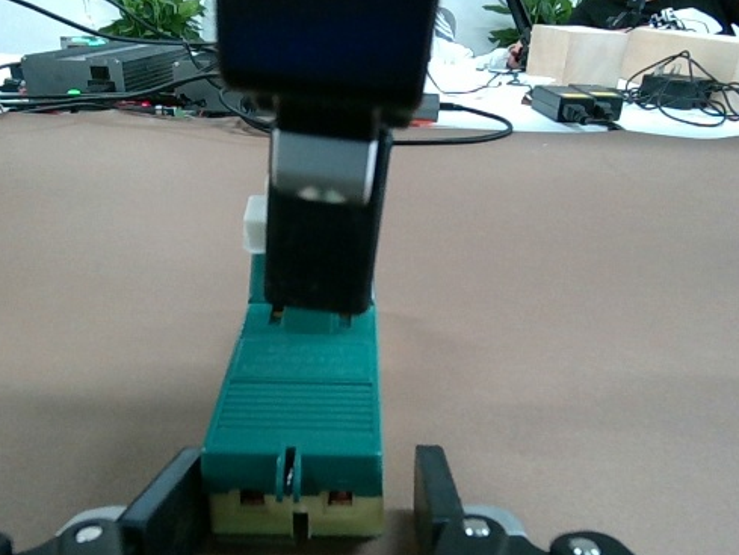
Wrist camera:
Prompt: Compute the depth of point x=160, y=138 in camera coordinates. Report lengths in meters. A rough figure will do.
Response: Roughly 0.54 m

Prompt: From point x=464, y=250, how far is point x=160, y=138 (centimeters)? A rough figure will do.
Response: Roughly 35 cm

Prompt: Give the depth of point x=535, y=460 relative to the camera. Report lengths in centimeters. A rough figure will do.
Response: Roughly 18 cm

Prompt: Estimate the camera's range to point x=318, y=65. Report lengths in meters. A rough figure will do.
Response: Roughly 0.11 m

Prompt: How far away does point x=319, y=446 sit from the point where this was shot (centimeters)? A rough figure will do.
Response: Roughly 14 cm

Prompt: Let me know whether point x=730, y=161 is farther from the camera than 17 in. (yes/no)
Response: Yes

